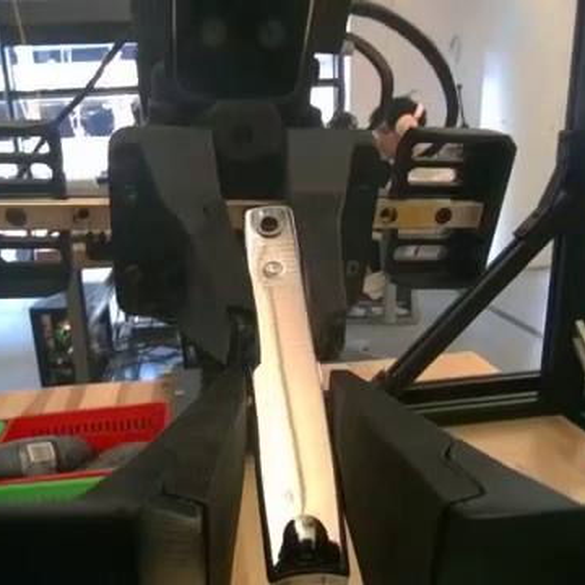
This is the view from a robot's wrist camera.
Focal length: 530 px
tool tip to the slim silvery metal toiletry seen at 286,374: 1.2 cm
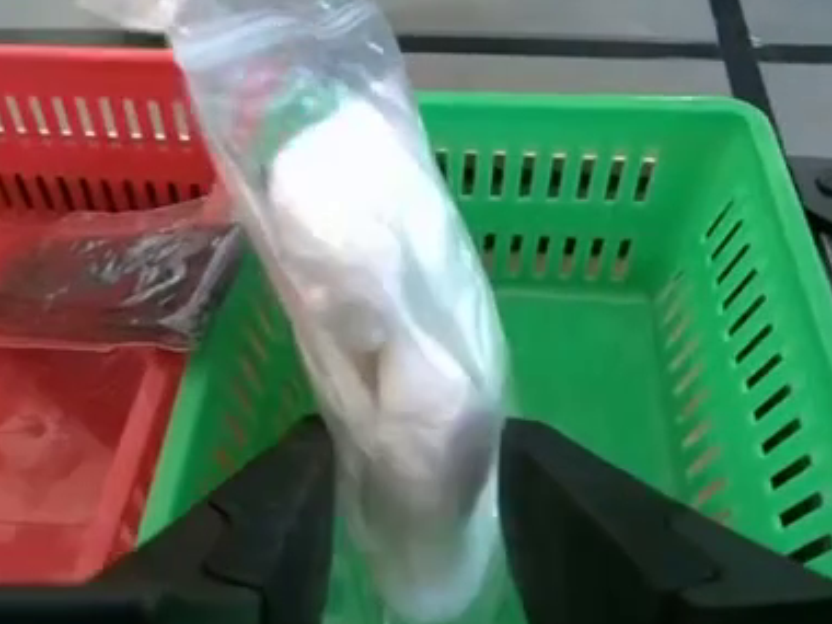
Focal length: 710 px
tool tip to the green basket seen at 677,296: 10.2 cm
